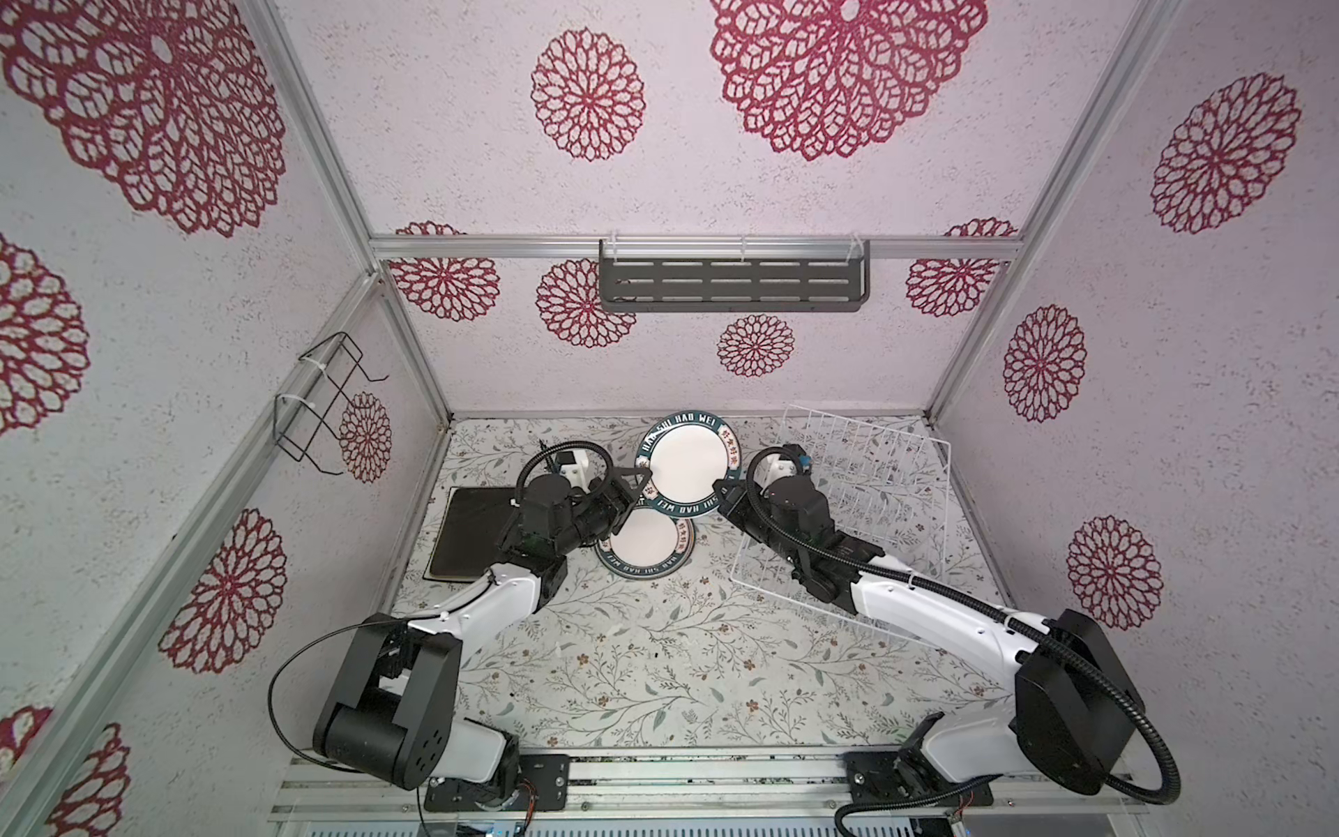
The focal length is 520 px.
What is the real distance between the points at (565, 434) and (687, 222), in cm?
53.1
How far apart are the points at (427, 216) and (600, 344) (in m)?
0.396
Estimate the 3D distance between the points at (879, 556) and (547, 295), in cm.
78.9
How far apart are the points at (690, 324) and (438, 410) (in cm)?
62.8
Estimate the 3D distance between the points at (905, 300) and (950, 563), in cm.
53.0
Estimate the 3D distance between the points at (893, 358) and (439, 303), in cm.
98.1
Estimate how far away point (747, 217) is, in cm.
92.1
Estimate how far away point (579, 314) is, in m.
1.074
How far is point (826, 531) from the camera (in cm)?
63.8
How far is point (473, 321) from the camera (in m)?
1.082
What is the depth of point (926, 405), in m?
1.258
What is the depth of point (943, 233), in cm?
94.7
